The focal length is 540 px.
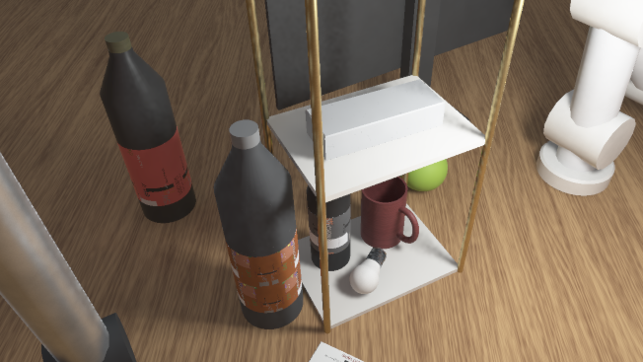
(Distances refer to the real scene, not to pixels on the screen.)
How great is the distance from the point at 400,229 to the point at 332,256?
0.12 meters

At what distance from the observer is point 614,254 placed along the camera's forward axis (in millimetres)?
814

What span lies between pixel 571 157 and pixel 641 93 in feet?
0.56

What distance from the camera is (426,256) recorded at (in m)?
0.82

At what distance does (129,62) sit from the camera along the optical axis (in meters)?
0.73

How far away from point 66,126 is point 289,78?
522 mm

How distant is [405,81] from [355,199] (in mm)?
263

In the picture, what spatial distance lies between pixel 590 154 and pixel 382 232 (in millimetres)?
365

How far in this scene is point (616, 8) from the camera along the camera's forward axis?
68.3cm

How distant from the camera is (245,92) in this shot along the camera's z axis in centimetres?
117.7

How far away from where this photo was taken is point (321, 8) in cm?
81.2

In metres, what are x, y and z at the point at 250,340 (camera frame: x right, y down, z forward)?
(-0.094, 0.215, 0.734)

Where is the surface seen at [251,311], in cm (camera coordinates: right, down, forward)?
(-9.2, 17.3, 72.5)

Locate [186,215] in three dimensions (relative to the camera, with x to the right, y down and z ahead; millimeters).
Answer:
(-223, 57, 911)

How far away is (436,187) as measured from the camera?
913 mm

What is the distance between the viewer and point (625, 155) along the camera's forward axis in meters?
0.98

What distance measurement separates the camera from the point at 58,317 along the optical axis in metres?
0.44
